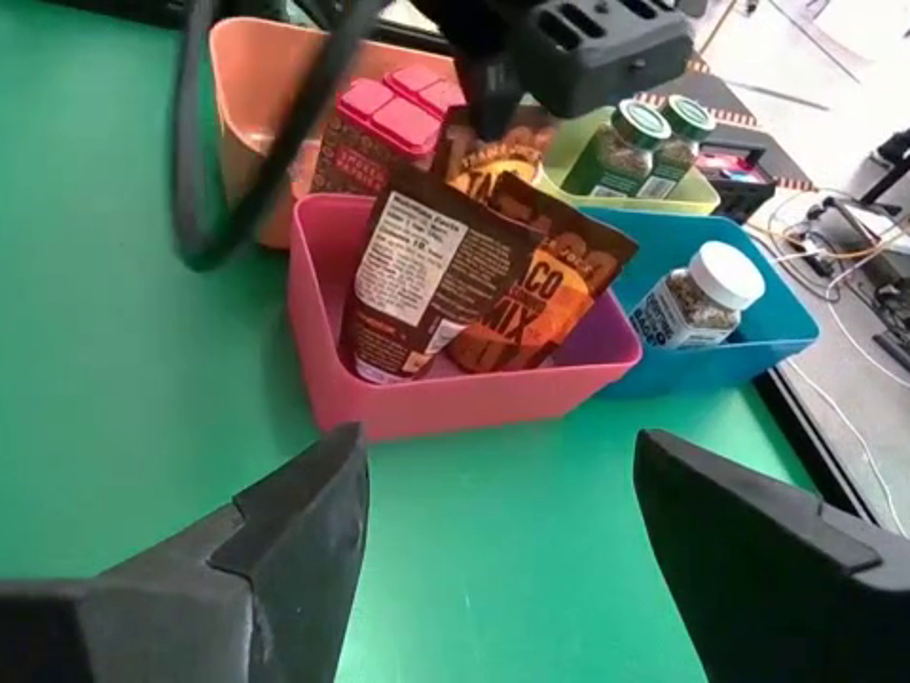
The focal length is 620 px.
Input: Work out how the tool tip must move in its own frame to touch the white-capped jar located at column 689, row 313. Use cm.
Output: 13.3 cm to the right, then 5.7 cm down, then 26.0 cm forward
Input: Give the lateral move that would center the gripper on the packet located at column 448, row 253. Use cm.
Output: 1.3 cm to the left
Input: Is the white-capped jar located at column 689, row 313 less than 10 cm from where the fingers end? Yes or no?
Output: no
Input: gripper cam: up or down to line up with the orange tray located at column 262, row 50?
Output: up
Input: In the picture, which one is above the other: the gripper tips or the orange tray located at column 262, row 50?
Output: the orange tray located at column 262, row 50
